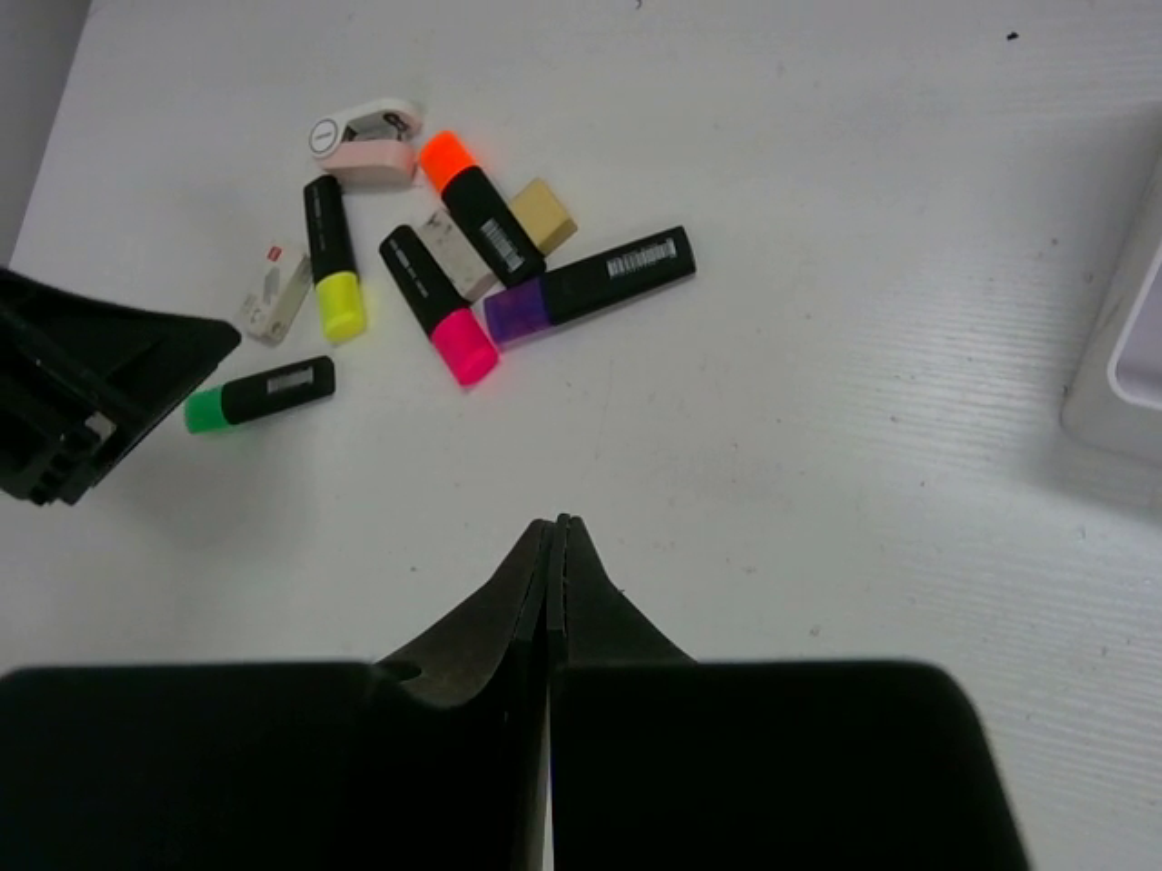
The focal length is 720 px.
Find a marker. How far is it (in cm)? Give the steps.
Pixel: (647, 264)
Edge pixels: (488, 322), (691, 248)
Apparent size = sqrt((691 - 488)**2 + (322 - 248)**2) = 216 px
Actual size ~ 10.4 cm
Distance = focal length * actual size / apparent size = 720 * 10.4 / 216 = 34.7 cm
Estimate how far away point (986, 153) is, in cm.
29.0
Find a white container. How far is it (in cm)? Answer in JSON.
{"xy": [1112, 409], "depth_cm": 20.9}
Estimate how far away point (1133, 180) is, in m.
0.267
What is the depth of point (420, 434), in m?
0.379
